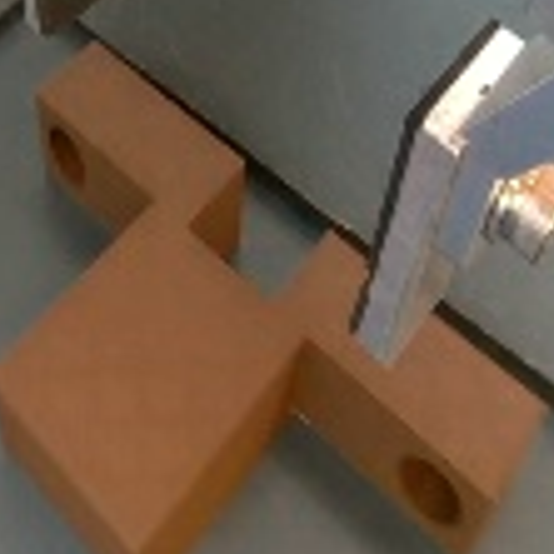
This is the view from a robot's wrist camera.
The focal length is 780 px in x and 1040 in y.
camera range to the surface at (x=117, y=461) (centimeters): 20.1
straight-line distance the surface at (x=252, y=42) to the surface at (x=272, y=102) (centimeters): 2.0
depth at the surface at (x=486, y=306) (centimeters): 26.3
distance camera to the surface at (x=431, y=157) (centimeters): 11.4
